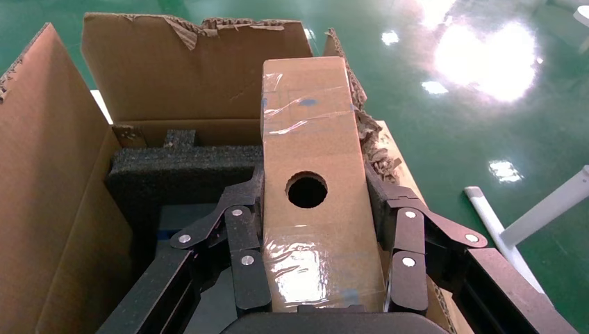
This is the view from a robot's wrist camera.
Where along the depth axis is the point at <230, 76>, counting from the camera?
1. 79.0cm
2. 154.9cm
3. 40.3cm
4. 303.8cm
3
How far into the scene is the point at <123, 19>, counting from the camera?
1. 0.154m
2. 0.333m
2
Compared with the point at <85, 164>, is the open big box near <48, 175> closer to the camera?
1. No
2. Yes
2
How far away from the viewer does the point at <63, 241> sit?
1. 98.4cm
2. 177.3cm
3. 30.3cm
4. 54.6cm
3
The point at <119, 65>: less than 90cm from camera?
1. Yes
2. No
1
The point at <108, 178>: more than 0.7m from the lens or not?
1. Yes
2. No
2
